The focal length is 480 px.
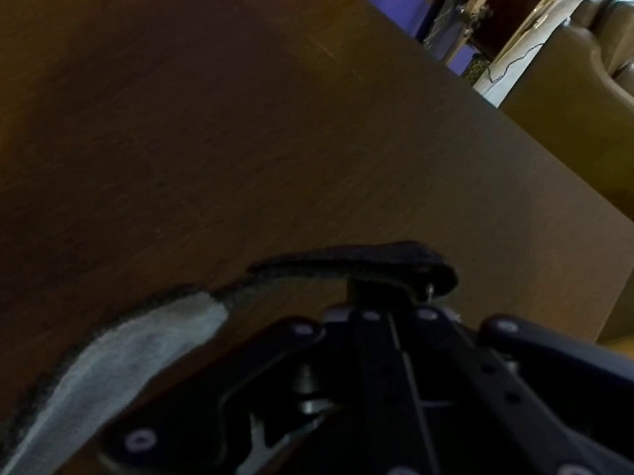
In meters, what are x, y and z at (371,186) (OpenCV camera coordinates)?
(0.029, -0.027, 0.261)

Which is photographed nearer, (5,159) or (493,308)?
(5,159)

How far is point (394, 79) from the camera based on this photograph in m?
0.307

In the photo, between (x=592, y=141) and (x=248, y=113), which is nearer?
(x=248, y=113)

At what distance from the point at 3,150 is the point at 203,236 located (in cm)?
9.3

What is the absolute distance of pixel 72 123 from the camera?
21.9cm

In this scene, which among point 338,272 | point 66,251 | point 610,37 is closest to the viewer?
point 338,272

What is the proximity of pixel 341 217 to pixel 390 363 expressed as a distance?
0.491 ft

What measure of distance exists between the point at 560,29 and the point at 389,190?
204.9 centimetres

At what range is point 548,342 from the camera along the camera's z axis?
0.384 ft

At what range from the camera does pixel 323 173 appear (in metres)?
0.254

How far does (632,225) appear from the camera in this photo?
0.317 meters

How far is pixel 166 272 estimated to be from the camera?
7.93 inches

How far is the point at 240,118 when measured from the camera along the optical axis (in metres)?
0.252

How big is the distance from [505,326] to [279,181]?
5.72 inches

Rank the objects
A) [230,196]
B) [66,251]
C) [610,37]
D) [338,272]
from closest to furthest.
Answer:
[338,272], [66,251], [230,196], [610,37]

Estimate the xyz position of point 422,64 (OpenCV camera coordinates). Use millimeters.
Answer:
(69, -113, 322)

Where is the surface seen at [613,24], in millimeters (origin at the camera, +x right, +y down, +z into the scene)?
(1089, -788, 1869)

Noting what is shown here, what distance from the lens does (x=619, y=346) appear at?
1.506 metres

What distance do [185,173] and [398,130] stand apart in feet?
0.428

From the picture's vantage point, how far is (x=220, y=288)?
0.205 meters

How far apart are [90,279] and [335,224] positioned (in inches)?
4.56

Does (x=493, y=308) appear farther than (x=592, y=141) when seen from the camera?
No
